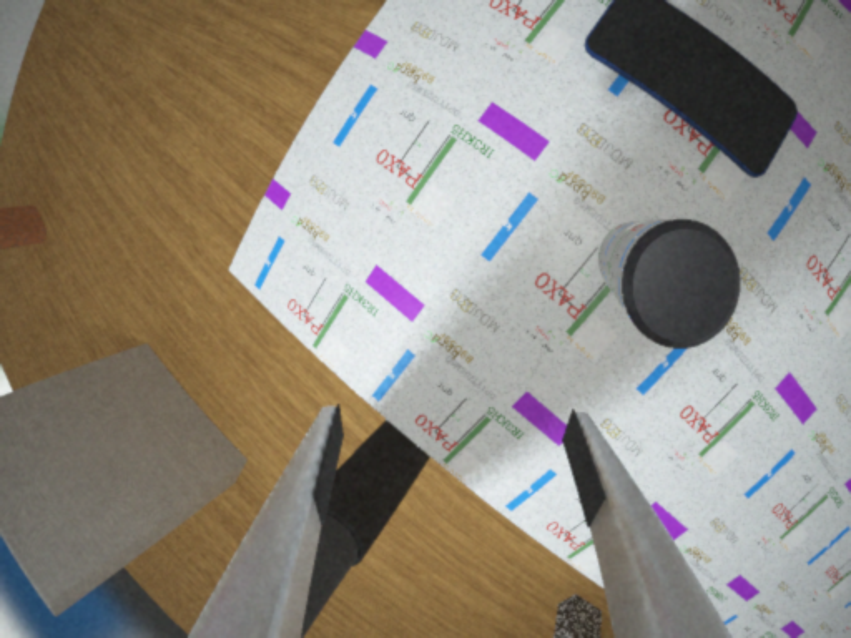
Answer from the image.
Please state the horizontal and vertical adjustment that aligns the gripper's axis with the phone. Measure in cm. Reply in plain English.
Jog 17.4 cm right and 12.2 cm up.

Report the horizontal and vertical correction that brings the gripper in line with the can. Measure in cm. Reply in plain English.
8.6 cm right and 2.7 cm up, then it's aligned.

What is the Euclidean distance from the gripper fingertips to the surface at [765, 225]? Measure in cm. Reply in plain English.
Close to 27.5 cm.

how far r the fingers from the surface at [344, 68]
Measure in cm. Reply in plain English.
The surface at [344, 68] is 31.0 cm away.

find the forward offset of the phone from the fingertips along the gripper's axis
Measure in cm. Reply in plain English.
About 18.3 cm along the axis.

